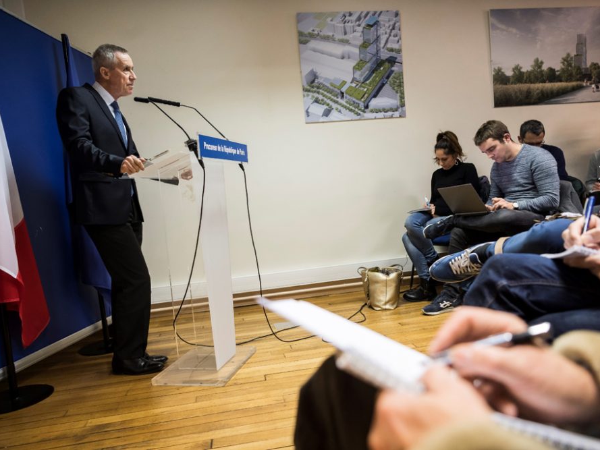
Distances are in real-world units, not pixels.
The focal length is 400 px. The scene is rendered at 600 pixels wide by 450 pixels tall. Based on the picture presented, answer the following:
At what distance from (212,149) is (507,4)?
3355 mm

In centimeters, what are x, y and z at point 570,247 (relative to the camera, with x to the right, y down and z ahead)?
(71, 6, 106)

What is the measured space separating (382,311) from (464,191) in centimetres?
103

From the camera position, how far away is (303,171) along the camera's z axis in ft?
11.7

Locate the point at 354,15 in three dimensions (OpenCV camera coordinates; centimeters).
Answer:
(47, -180, 348)

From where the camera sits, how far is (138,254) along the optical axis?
6.91ft

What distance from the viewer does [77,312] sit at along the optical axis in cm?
258

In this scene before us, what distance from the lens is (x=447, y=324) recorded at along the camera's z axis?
0.58 metres

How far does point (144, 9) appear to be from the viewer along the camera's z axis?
3.25m

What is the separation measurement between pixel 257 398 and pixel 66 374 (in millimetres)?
1184

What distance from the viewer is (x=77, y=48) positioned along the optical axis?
283 cm

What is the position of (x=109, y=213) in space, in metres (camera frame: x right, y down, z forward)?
(-0.95, -0.06, 2.00)

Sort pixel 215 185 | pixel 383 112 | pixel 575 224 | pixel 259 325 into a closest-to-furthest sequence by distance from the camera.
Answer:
pixel 575 224
pixel 215 185
pixel 259 325
pixel 383 112

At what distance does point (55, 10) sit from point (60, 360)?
267 centimetres

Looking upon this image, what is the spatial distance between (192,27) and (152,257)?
6.37ft

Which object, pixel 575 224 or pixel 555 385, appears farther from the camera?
pixel 575 224

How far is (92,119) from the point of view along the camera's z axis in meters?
2.02

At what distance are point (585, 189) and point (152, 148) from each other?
12.5ft

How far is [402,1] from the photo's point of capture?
354 cm

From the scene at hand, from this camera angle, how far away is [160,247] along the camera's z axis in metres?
3.35

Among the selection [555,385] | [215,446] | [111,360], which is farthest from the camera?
[111,360]

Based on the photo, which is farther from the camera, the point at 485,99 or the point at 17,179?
the point at 485,99

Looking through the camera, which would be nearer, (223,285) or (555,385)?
(555,385)
